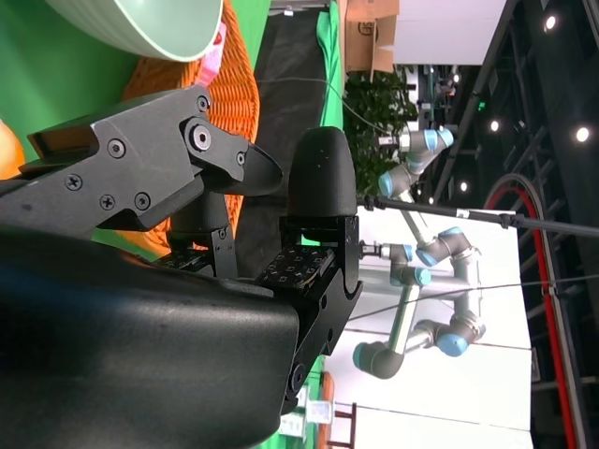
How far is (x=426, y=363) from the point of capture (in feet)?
5.78

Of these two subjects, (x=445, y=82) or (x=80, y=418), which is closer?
(x=80, y=418)

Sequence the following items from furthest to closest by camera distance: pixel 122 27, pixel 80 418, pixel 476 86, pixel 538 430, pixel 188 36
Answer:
pixel 476 86 → pixel 538 430 → pixel 188 36 → pixel 122 27 → pixel 80 418

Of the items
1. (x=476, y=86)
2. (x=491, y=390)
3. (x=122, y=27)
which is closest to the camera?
(x=122, y=27)

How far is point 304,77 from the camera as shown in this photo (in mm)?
1152

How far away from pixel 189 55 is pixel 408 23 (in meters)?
2.52

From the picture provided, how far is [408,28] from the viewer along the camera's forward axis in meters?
2.40

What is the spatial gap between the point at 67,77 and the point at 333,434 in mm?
1886

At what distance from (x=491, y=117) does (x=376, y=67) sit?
336.0cm

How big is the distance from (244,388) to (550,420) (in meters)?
4.40

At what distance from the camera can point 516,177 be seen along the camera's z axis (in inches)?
170.63

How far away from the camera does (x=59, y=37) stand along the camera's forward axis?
28.0 centimetres

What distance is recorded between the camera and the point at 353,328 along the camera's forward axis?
6.091ft

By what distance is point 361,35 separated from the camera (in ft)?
7.15

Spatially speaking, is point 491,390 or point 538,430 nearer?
point 491,390

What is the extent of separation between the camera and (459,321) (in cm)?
156.7

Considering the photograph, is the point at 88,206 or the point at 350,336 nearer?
the point at 88,206

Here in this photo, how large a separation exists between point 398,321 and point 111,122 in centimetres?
142.6

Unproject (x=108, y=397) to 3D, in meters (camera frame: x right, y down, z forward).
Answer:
(-0.036, 0.032, 0.066)

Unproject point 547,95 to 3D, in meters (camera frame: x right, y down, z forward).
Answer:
(2.509, -1.317, 3.709)

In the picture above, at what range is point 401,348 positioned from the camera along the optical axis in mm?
1363

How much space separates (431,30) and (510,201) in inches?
125.31

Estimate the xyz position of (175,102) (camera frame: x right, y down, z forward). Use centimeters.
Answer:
(-4.0, -3.7, 11.2)
